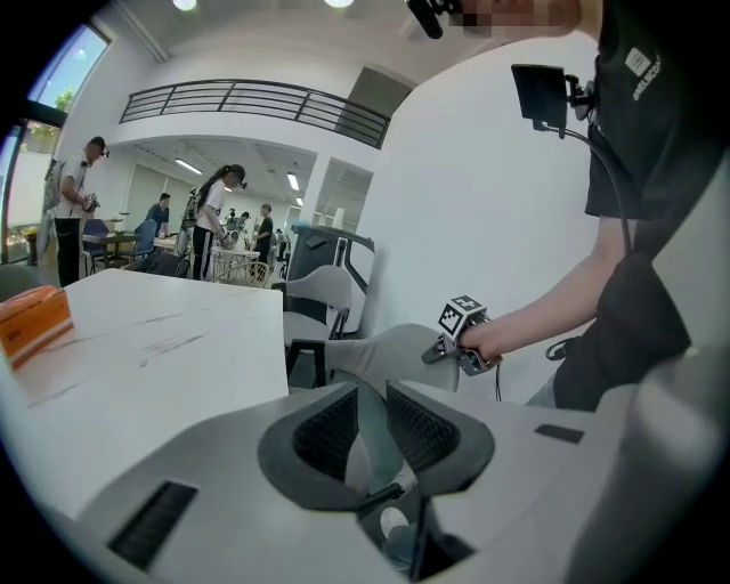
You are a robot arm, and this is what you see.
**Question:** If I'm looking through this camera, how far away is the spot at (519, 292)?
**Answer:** around 498 mm

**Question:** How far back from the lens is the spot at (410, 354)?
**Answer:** around 487 mm

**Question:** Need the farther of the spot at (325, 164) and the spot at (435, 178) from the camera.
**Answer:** the spot at (325, 164)

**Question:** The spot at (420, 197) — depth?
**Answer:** around 1197 mm

